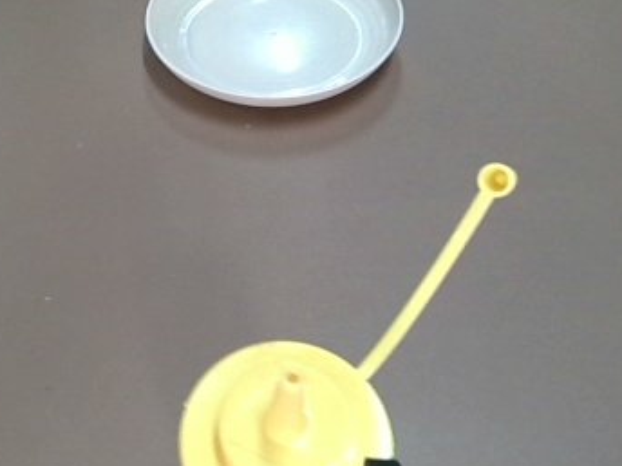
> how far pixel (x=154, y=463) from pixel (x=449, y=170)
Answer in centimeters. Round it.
27 cm
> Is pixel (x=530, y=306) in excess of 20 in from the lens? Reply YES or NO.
NO
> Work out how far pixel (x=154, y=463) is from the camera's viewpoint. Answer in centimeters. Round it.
35 cm
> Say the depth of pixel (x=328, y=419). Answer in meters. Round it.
0.20 m
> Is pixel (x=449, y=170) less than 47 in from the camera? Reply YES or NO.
YES
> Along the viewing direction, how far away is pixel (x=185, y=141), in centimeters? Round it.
49 cm
